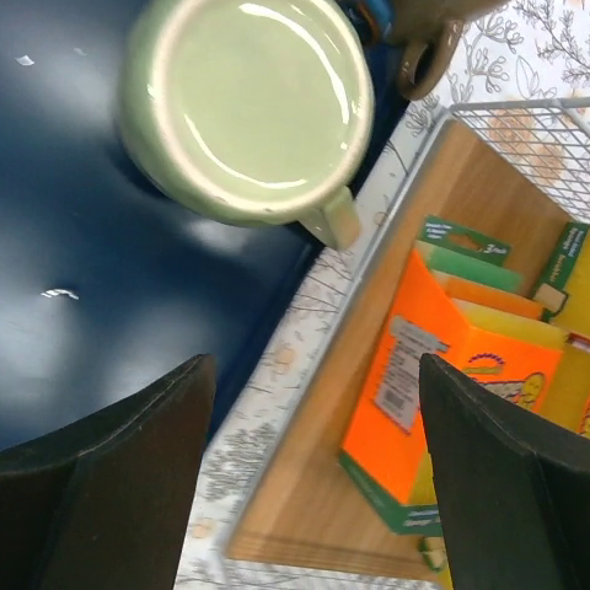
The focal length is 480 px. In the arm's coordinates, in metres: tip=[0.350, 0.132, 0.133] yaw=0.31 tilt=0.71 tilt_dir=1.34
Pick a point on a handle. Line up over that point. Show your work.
Handle: pixel (440, 49)
Spot straight below the gripper: (229, 280)
Error right in the image ≈ 0.093 m
Error up in the image ≈ 0.109 m
Image right, in the arm's axes = (cos(yaw), sin(yaw)) = (cos(0.31), sin(0.31)) = (0.952, 0.305)
Image up, in the arm's axes = (-sin(yaw), cos(yaw)) = (-0.305, 0.952)
Move = error right × image right + error up × image up = 0.093 × (0.952, 0.305) + 0.109 × (-0.305, 0.952) = (0.055, 0.132) m
New position = tip + move = (0.350, 0.132) + (0.055, 0.132) = (0.405, 0.264) m
Length of the move = √(0.055² + 0.132²) = 0.143 m
Lined up to begin with (within 0.02 m)? 0.143 ≥ 0.02, so no
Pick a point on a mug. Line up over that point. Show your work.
Mug: pixel (247, 113)
Spot straight below the gripper: (229, 280)
Error right in the image ≈ -0.011 m (as if seen from straight overhead; perspective puts the point's pixel right of the landing spot)
Error up in the image ≈ 0.075 m
Image right, in the arm's axes = (cos(yaw), sin(yaw)) = (cos(0.31), sin(0.31)) = (0.952, 0.305)
Image up, in the arm's axes = (-sin(yaw), cos(yaw)) = (-0.305, 0.952)
Move = error right × image right + error up × image up = -0.011 × (0.952, 0.305) + 0.075 × (-0.305, 0.952) = (-0.033, 0.068) m
New position = tip + move = (0.350, 0.132) + (-0.033, 0.068) = (0.317, 0.200) m
Length of the move = √((-0.033)² + 0.068²) = 0.076 m
Lined up to begin with (within 0.02 m)? 0.076 ≥ 0.02, so no
